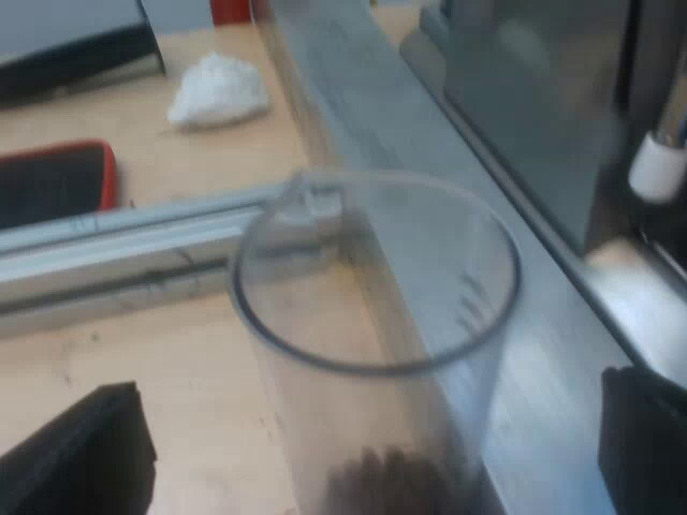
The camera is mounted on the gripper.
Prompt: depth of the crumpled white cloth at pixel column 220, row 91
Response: ~35.2 cm

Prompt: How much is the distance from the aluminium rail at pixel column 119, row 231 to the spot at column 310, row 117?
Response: ~10.5 cm

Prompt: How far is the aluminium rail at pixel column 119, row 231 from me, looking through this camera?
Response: ~26.0 cm

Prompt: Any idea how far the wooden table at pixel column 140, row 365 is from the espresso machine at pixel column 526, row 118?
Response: ~16.6 cm

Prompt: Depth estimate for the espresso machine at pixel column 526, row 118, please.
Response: ~22.6 cm

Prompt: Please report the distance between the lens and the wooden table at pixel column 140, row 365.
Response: ~24.5 cm

